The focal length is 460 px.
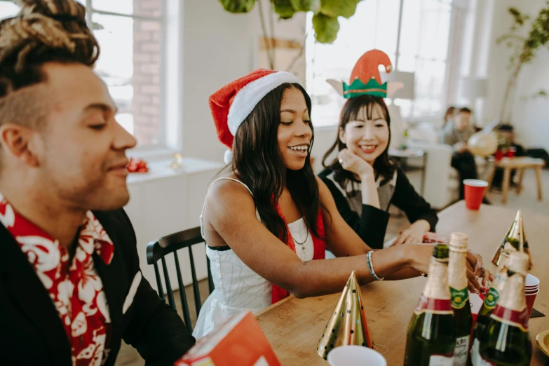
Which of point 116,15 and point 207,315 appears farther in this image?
point 116,15

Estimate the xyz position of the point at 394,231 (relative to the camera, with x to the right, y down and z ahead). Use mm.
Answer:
(1132, 460, 4312)

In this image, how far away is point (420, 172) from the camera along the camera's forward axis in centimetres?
549

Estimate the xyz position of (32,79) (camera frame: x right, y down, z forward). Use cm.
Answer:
(-35, -15, 66)

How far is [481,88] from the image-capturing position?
22.4 feet

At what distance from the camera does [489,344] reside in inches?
29.4

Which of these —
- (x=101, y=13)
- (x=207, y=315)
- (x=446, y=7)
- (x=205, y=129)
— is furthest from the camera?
(x=446, y=7)

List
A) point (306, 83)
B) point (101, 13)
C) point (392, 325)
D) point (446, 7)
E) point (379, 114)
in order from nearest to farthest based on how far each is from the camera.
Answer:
point (392, 325) < point (379, 114) < point (101, 13) < point (306, 83) < point (446, 7)

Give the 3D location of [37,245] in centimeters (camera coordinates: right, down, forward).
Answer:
(-37, 10, 71)

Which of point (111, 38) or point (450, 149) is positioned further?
point (450, 149)

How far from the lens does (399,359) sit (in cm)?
93

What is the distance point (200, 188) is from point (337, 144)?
1276mm

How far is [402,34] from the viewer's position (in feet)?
21.6

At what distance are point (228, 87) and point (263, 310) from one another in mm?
691

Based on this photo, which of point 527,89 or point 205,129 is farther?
point 527,89

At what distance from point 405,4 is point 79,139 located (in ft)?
21.8

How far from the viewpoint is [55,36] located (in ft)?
2.27

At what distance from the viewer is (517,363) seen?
28.8 inches

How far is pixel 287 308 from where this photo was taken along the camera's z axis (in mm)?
1151

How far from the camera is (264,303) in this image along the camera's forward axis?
140 cm

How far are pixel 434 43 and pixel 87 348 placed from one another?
7.63 m

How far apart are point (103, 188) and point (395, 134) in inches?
187

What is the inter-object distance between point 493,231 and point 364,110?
713 mm
